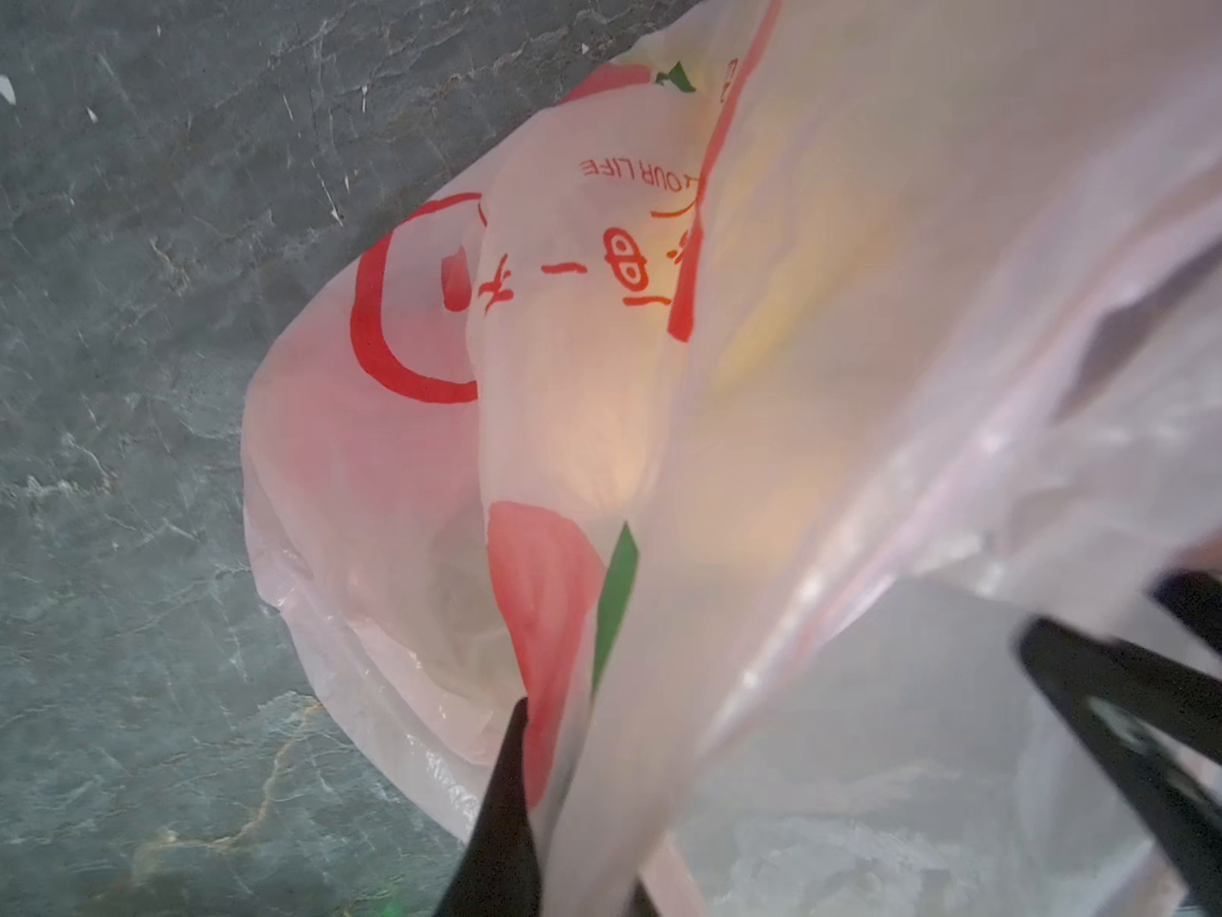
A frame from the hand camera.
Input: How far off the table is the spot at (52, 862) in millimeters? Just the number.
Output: 0
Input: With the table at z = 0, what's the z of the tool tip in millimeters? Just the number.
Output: 134
